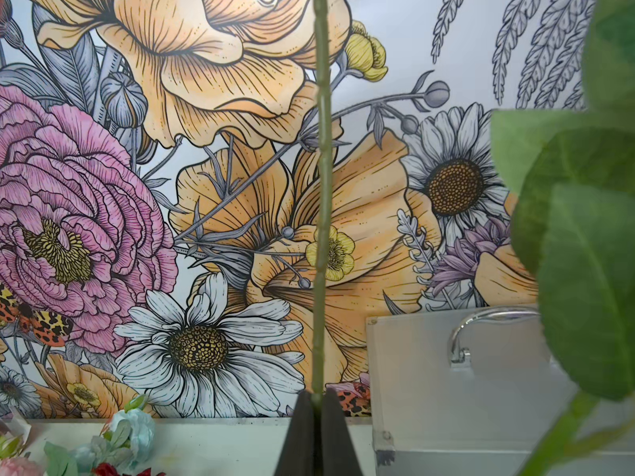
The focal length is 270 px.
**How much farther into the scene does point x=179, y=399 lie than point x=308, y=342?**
Looks like 81 mm.

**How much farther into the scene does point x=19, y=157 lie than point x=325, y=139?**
Looks like 60 mm.

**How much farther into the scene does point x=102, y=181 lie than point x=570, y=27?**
Looks like 104 mm.

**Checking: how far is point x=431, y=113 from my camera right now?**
It's 255 mm away.

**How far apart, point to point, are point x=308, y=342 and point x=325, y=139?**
Approximately 249 mm.

